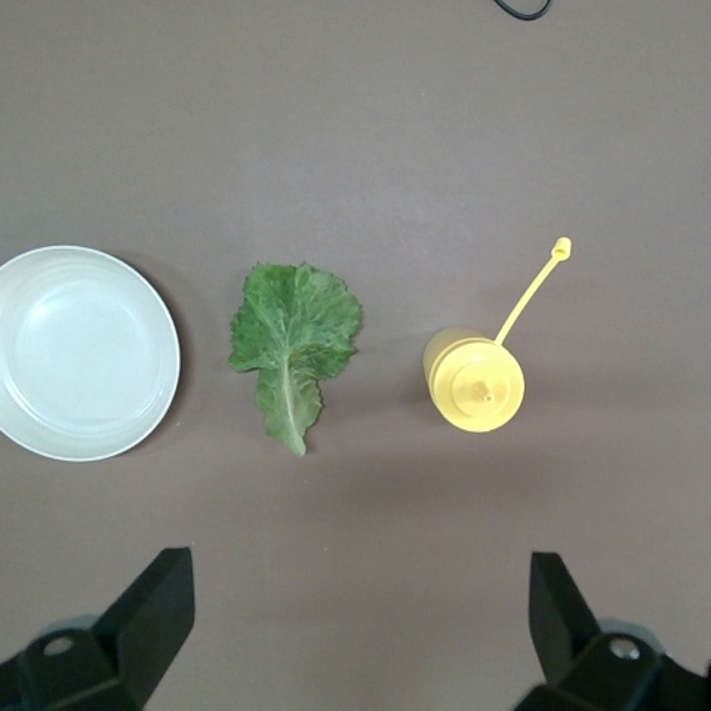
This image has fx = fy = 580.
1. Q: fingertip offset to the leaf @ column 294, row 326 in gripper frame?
8.8 cm to the left, 4.6 cm up, 37.3 cm forward
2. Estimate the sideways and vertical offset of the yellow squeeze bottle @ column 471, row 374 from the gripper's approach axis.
5.6 cm to the right, 2.4 cm up
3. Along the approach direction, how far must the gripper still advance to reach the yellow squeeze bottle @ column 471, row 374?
21.7 cm
